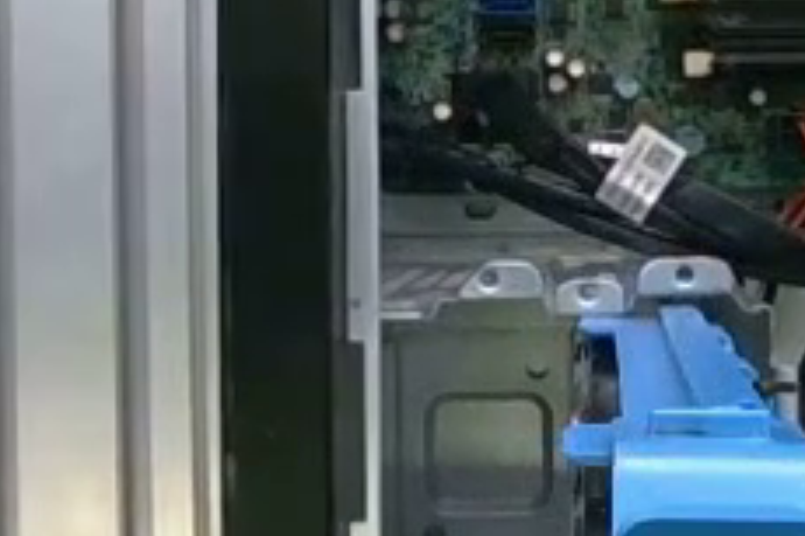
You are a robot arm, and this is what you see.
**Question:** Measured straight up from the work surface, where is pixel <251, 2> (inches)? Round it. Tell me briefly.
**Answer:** It's 7 inches up.

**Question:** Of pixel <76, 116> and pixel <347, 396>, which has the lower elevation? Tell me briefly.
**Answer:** Pixel <76, 116> is lower.

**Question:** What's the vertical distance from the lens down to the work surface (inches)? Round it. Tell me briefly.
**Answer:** The camera is at 16 inches.

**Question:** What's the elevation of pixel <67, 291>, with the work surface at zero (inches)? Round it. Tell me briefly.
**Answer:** It's 0 inches up.

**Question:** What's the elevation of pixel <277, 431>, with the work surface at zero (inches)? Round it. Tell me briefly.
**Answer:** It's 7 inches up.

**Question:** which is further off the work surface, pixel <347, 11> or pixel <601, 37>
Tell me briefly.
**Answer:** Pixel <347, 11> is higher.

